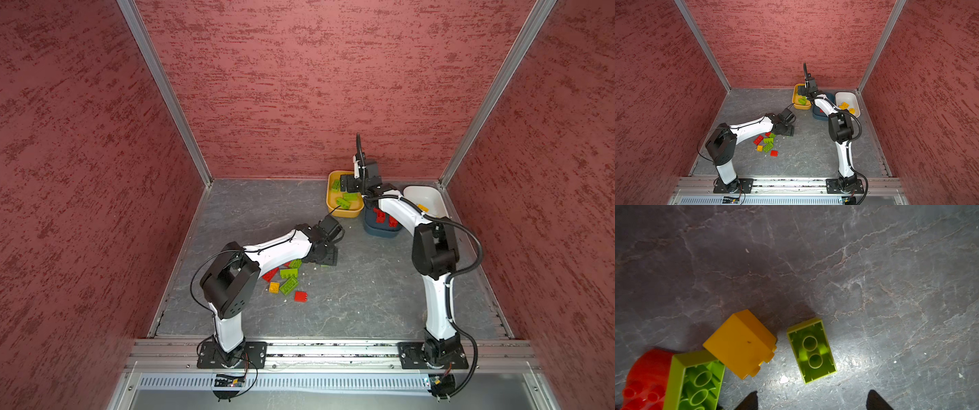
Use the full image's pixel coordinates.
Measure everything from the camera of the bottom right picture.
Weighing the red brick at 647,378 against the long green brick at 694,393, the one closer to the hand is the long green brick.
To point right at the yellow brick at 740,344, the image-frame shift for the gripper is up.
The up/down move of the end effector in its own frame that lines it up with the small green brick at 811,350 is 9 mm up.
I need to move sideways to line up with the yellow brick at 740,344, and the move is 53 mm to the left.
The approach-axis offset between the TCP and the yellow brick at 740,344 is 25 mm.
